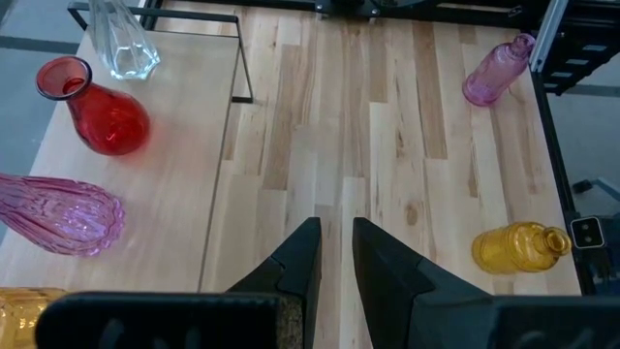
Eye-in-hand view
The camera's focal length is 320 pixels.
Reading the objects left to right like words in a sentence, does the red vase at (108, 114) come before or after the yellow vase at (524, 246)? -> before
If tape were laid horizontally from the left edge of the picture, which would it reach only using more tape, the yellow vase at (524, 246) or the pink vase at (63, 212)? -> the yellow vase
To crop the red vase at (108, 114) out of the photo while keeping the yellow vase at (524, 246), which edge should you trim from: top or bottom? -> top
If the yellow vase at (524, 246) and the pink vase at (63, 212) were lined up directly in front of the lens without changing how far each is from it, which would be at least partly hidden, the pink vase at (63, 212) or the yellow vase at (524, 246)? -> the yellow vase
With view-space z negative in front of the camera, would the pink vase at (63, 212) or the yellow vase at (524, 246) have a z of greater magnitude? Answer the pink vase at (63, 212) or the yellow vase at (524, 246). -> the yellow vase
